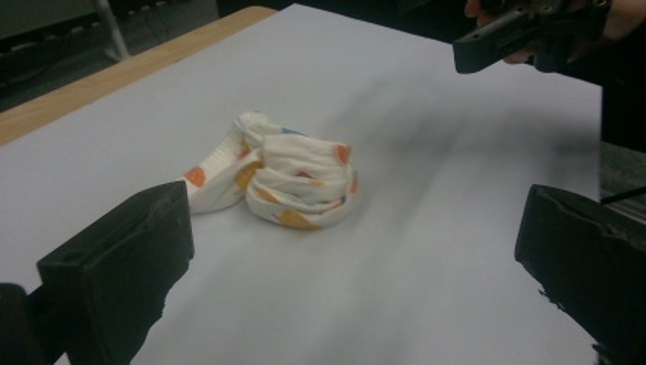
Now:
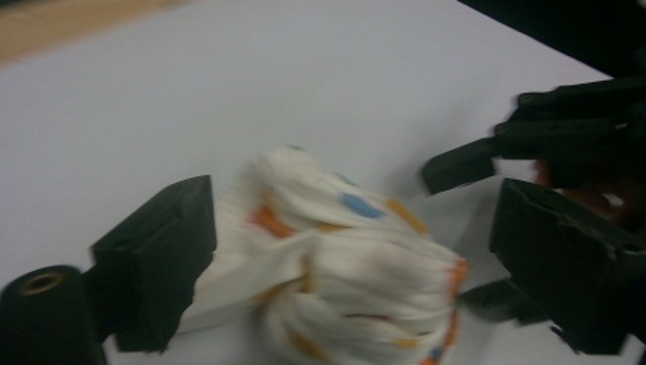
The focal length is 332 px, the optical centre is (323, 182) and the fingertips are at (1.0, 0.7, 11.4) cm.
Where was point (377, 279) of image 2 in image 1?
[293, 150]
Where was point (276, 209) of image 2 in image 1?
[249, 145]
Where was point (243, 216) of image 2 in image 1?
[230, 157]
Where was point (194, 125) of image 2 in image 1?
[200, 117]
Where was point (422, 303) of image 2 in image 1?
[321, 161]
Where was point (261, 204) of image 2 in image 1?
[241, 148]
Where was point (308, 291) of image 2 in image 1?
[263, 167]
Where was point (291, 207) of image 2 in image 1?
[256, 141]
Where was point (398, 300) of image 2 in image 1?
[307, 160]
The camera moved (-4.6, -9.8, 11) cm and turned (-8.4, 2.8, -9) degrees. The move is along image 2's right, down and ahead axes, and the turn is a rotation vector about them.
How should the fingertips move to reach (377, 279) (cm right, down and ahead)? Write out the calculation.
Match in image 1: (293, 150)
Lens distortion: small
Without the rotation = (293, 150) rotated by (8.4, -2.8, 9) degrees = (285, 94)
Disparity in y = 94 − 279 = -185 px
Pixels from centre = 94 − 182 = -88 px
Depth = (focal length × move down − pixels from centre × move ahead) ÷ disparity = (332 × (-9.8) − (-88) × 11) ÷ (-185) = (-3253.6 − (-968)) ÷ (-185) = -2285.6 ÷ (-185) = 12.4 cm
Right of the camera = (x − centre x) × depth ÷ focal length = (377 − 323) × 12.4 ÷ 332 = 2.0 cm
Down from the camera = (y − centre y) × depth ÷ focal length = (279 − 182) × 12.4 ÷ 332 = 3.6 cm
Offset = (right, down, depth) − fingertips = (2.0, 3.6, 12.4) − (1.0, 0.7, 11.4) = (1.0, 2.9, 1.0) cm
Between the fingers? no
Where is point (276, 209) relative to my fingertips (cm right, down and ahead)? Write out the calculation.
Match in image 1: (249, 145)
Lens distortion: small
Without the rotation = (249, 145) rotated by (8.4, -2.8, 9) degrees = (240, 81)
Disparity in y = 81 − 209 = -128 px
Pixels from centre = 81 − 182 = -101 px
Depth = (focal length × move down − pixels from centre × move ahead) ÷ disparity = (332 × (-9.8) − (-101) × 11) ÷ (-128) = (-3253.6 − (-1111)) ÷ (-128) = -2142.6 ÷ (-128) = 16.7 cm
Right of the camera = (x − centre x) × depth ÷ focal length = (276 − 323) × 16.7 ÷ 332 = -2.4 cm
Down from the camera = (y − centre y) × depth ÷ focal length = (209 − 182) × 16.7 ÷ 332 = 1.4 cm
Offset = (right, down, depth) − fingertips = (-2.4, 1.4, 16.7) − (1.0, 0.7, 11.4) = (-3.4, 0.7, 5.3) cm
Between the fingers? no
